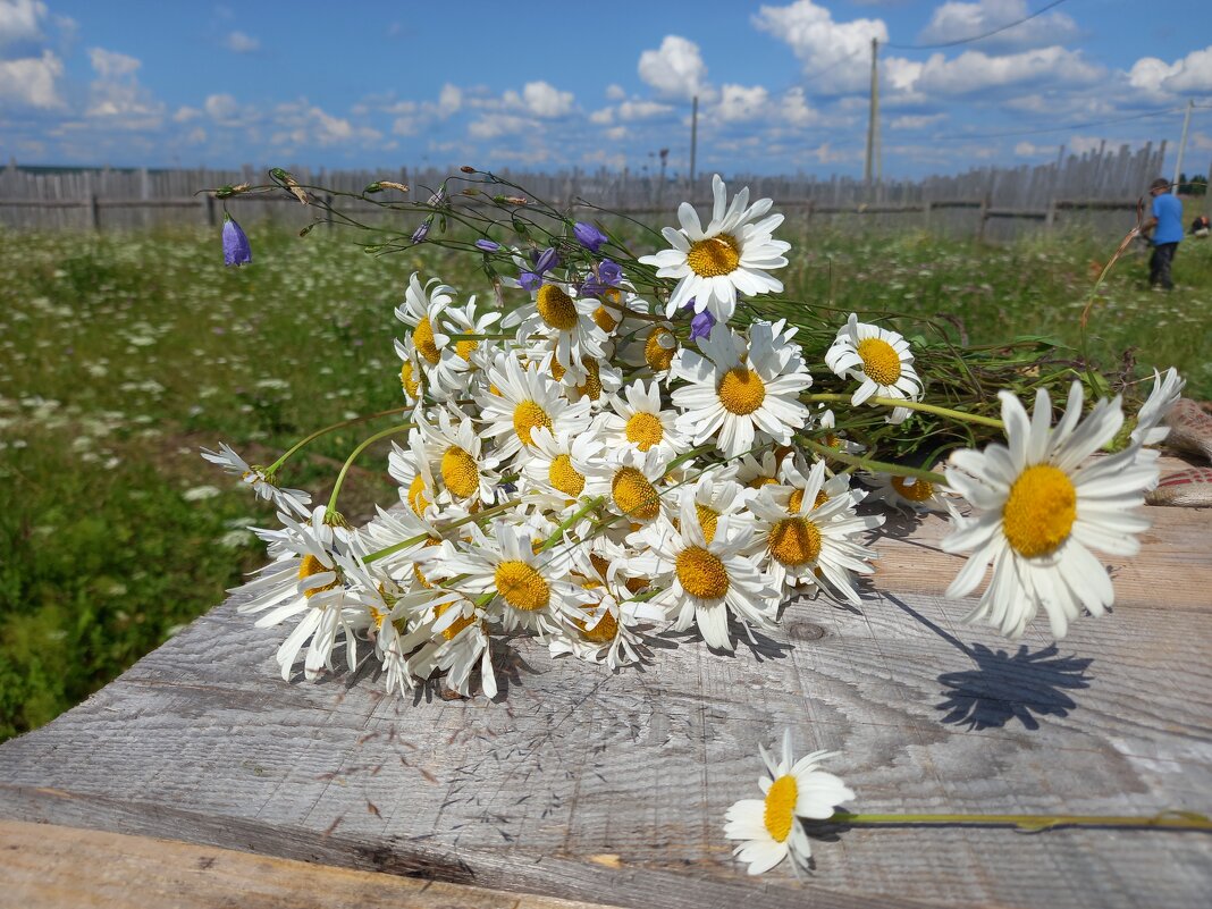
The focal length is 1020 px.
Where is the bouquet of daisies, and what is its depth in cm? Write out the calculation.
Location: (676, 452)
Endpoints: (211, 460), (1163, 430)
Apparent size = sqrt((1163 - 211)^2 + (460 - 430)^2) = 952 px
Real size ≈ 29.1 cm
Distance from the camera = focal length * real size / apparent size = 1020 * 29.1 / 952 = 31.2 cm
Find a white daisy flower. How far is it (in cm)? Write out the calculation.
Location: (1046, 513)
Endpoints: (1004, 634), (1080, 385)
Apparent size = sqrt((1080 - 1004)^2 + (634 - 385)^2) = 260 px
Real size ≈ 5.7 cm
Distance from the camera = focal length * real size / apparent size = 1020 * 5.7 / 260 = 22.4 cm
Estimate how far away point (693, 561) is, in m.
0.28
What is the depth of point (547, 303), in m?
0.34
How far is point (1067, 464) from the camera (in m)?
0.22
